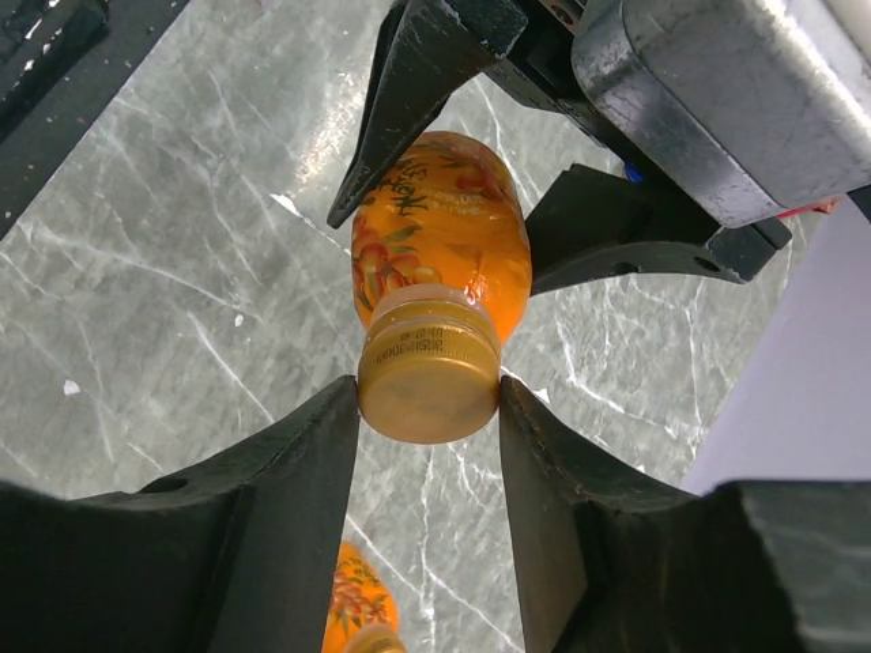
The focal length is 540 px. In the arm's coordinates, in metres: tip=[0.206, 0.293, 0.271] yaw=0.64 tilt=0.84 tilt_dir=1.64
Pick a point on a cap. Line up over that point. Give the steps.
Cap: at (428, 373)
Going straight down, the gripper lands at: (426, 389)
Error right in the picture ≈ -0.005 m
Error up in the picture ≈ 0.009 m
Picture right, in the arm's axes = (cos(yaw), sin(yaw)) = (cos(0.64), sin(0.64)) = (0.802, 0.597)
Picture up, in the arm's axes = (-sin(yaw), cos(yaw)) = (-0.597, 0.802)
Move = error right × picture right + error up × picture up = -0.005 × (0.802, 0.597) + 0.009 × (-0.597, 0.802) = (-0.009, 0.004) m
Goal = tip + move = (0.206, 0.293) + (-0.009, 0.004) = (0.197, 0.297) m
Length of the move = √((-0.009)² + 0.004²) = 0.010 m
Lined up to begin with (within 0.02 m)? 0.010 < 0.02, so yes
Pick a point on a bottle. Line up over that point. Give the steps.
Bottle: at (440, 244)
Going straight down, the gripper lands at: (426, 389)
Error right in the picture ≈ 0.013 m
Error up in the picture ≈ 0.039 m
Picture right, in the arm's axes = (cos(yaw), sin(yaw)) = (cos(0.64), sin(0.64)) = (0.802, 0.597)
Picture up, in the arm's axes = (-sin(yaw), cos(yaw)) = (-0.597, 0.802)
Move = error right × picture right + error up × picture up = 0.013 × (0.802, 0.597) + 0.039 × (-0.597, 0.802) = (-0.013, 0.039) m
Goal = tip + move = (0.206, 0.293) + (-0.013, 0.039) = (0.193, 0.332) m
Length of the move = √((-0.013)² + 0.039²) = 0.041 m
Lined up to begin with (within 0.02 m)? 0.041 ≥ 0.02, so no
